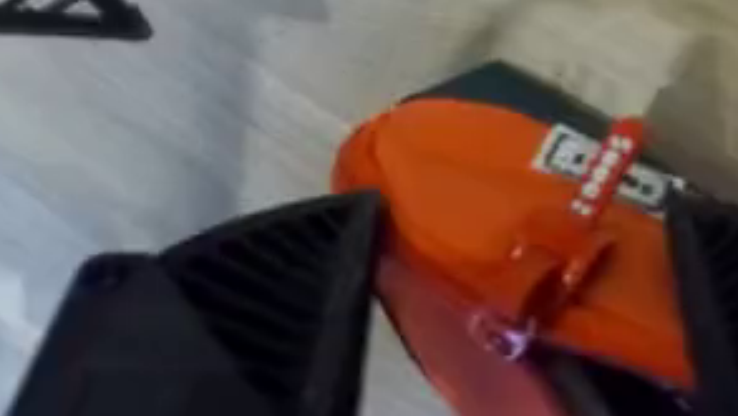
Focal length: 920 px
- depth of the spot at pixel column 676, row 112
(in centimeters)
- 25.9 centimeters.
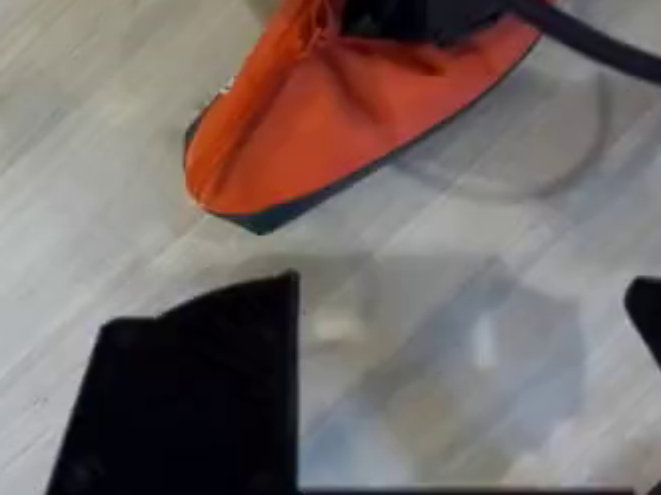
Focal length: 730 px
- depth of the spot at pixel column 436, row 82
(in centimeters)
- 36.0 centimeters.
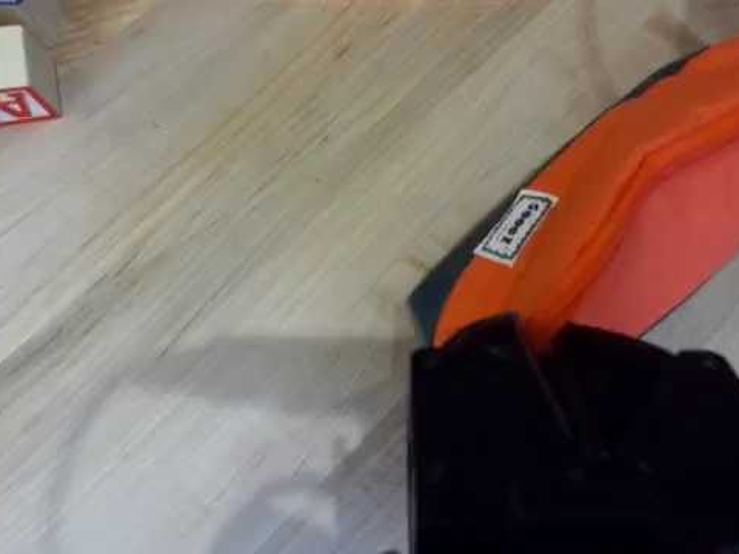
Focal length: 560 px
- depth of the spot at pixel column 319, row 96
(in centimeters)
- 28.9 centimeters.
